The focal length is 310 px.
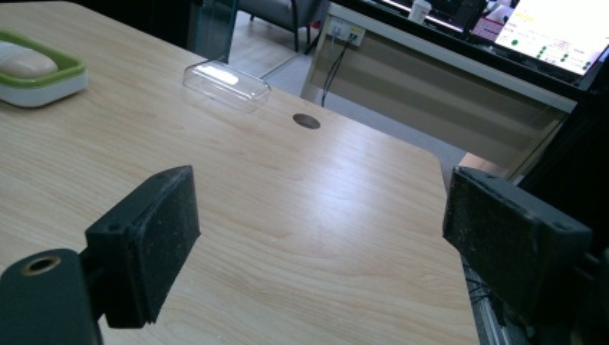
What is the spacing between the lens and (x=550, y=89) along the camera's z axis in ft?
3.72

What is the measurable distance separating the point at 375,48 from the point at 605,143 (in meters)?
0.83

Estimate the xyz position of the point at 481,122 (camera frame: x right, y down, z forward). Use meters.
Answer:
(0.724, -0.205, 1.256)

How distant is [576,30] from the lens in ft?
4.54

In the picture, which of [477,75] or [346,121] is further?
[477,75]

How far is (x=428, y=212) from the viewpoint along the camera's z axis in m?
0.42

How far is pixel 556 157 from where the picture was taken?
3.591ft

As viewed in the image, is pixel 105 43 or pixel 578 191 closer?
pixel 105 43

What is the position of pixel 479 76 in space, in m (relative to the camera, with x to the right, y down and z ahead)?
(0.667, -0.366, 1.175)

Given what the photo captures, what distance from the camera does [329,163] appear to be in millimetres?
452

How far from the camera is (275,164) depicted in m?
0.41

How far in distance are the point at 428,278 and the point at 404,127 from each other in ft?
3.67

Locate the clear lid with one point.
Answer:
(226, 85)

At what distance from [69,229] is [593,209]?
4.708 feet

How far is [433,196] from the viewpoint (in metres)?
0.46

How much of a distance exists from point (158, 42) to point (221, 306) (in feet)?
1.93

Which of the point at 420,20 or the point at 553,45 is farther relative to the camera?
the point at 553,45

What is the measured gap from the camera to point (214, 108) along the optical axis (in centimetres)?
48.1
